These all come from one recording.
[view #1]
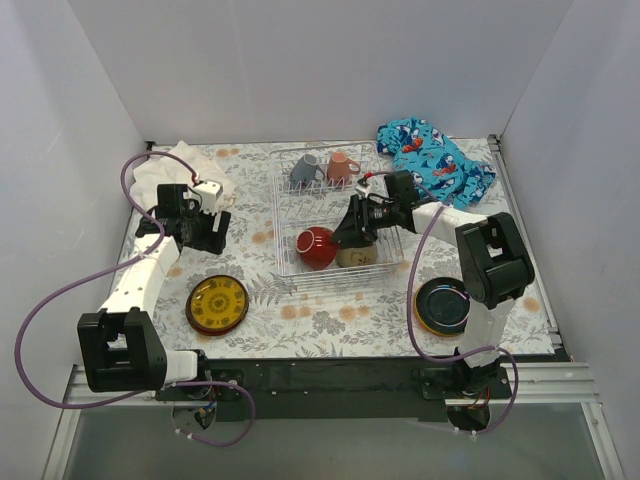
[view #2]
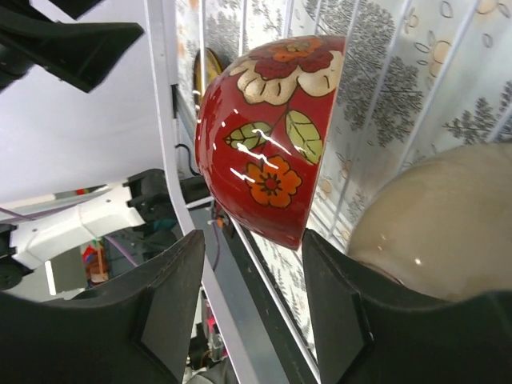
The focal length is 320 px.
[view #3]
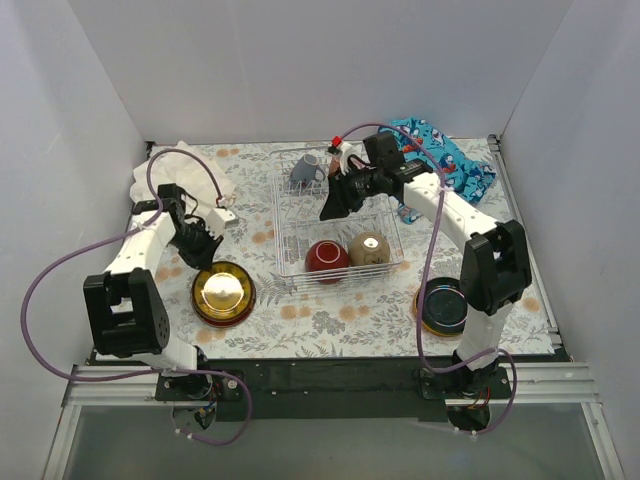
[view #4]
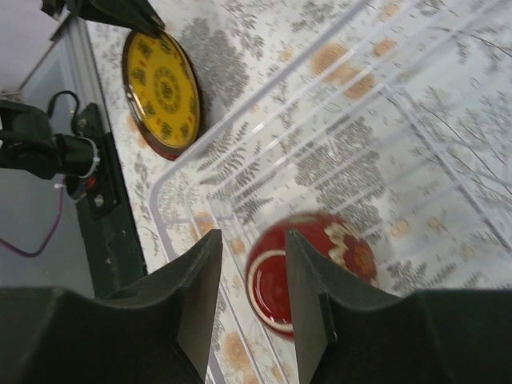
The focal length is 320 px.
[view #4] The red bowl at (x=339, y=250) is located 109mm from the end effector's fingertips.
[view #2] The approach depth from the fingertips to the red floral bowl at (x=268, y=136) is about 13mm.
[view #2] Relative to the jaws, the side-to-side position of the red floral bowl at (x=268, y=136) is 6mm to the right.
